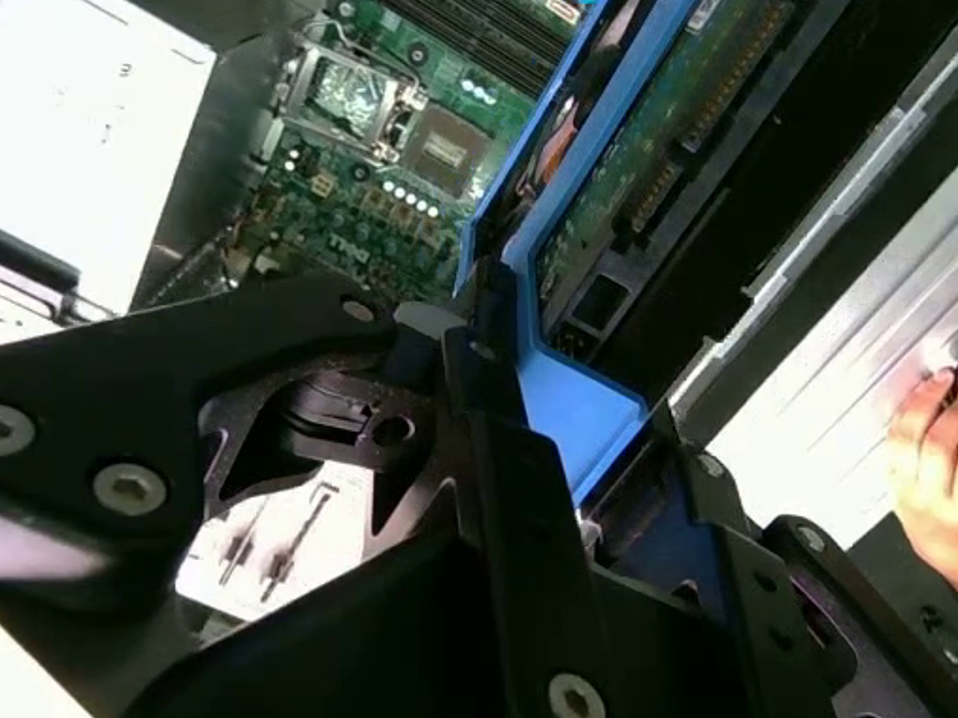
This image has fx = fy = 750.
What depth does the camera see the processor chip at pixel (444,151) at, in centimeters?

42.8

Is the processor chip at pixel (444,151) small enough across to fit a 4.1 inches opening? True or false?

True

